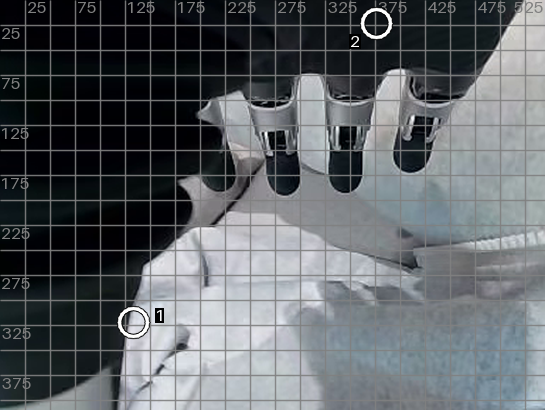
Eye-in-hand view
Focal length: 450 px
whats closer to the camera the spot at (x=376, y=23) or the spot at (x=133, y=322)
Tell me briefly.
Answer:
the spot at (x=376, y=23)
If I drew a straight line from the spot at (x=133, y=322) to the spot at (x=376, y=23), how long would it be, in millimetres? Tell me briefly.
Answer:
Somewhere around 282 millimeters.
